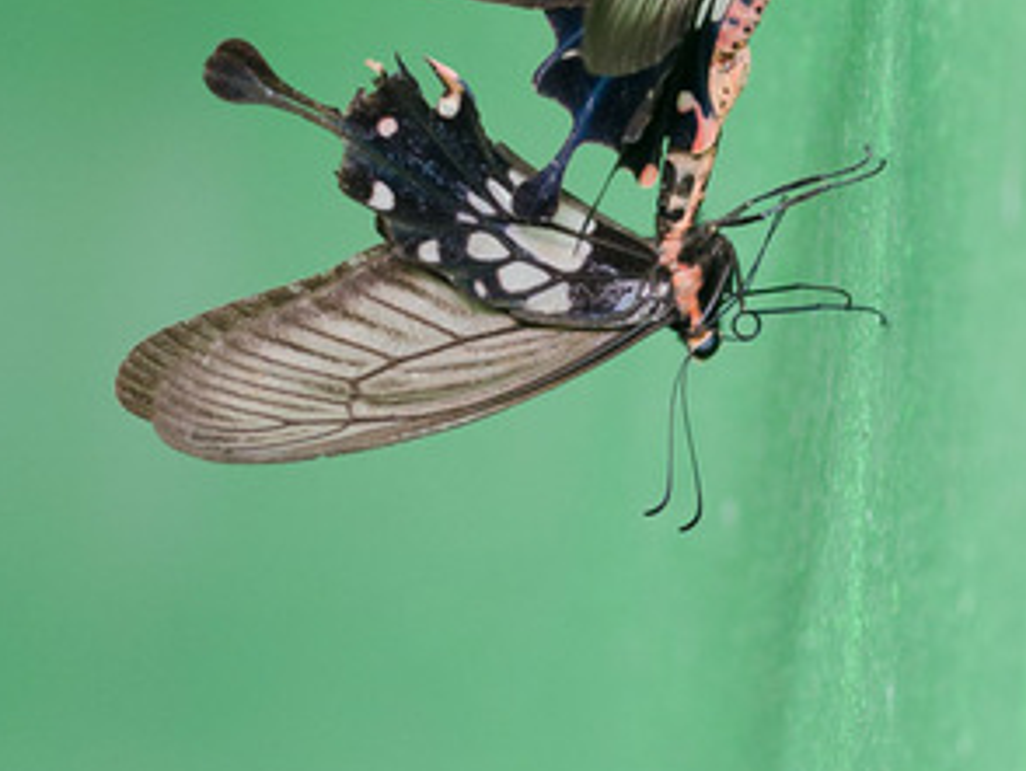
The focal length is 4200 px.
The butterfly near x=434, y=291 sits 40.7 centimetres from the camera.
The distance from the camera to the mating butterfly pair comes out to 40.3 centimetres.
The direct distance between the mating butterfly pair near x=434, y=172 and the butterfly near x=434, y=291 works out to 1.2 centimetres.
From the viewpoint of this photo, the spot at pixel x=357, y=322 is 41.0 centimetres away.
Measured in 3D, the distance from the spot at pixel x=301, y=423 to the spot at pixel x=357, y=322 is 1.1 centimetres.
